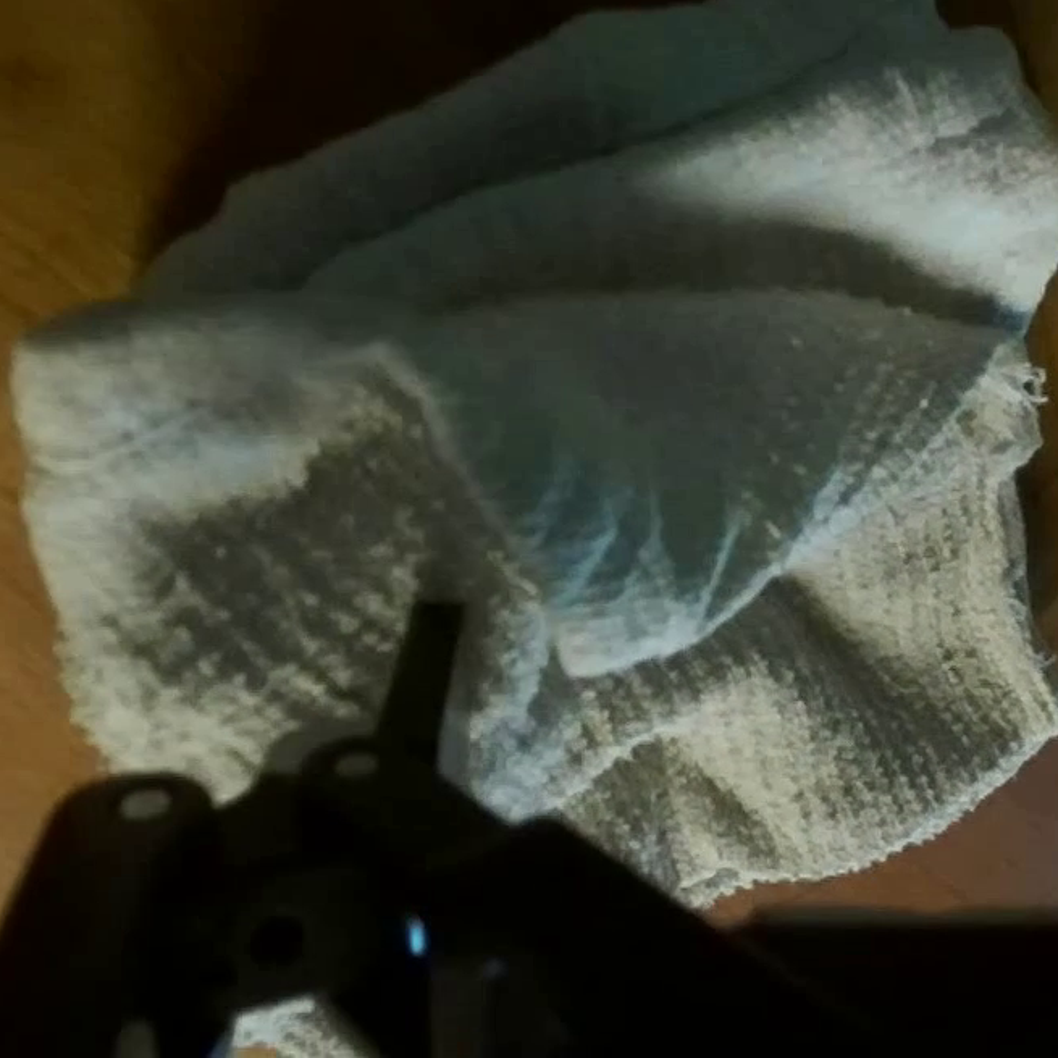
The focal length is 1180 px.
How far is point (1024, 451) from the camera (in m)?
0.213
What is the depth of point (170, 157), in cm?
15.3
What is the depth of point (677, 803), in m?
0.238
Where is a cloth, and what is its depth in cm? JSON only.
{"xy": [656, 446], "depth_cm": 15.5}
